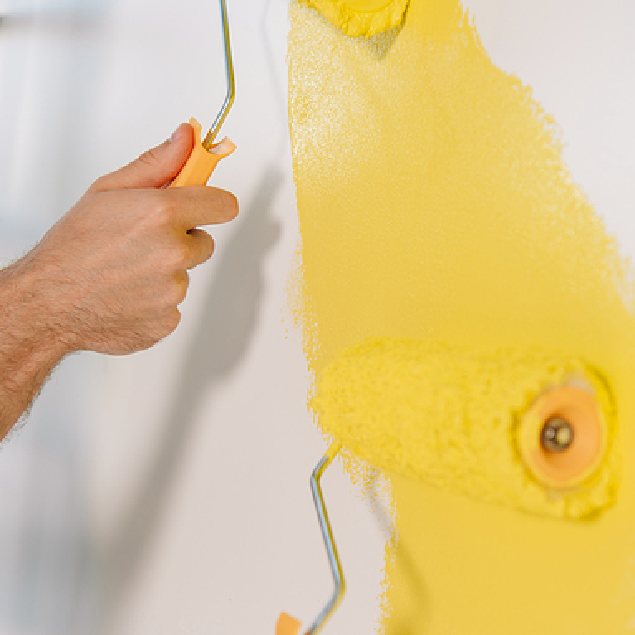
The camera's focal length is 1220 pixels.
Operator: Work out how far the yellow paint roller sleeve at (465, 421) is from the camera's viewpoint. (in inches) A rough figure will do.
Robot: The depth is 22 inches.
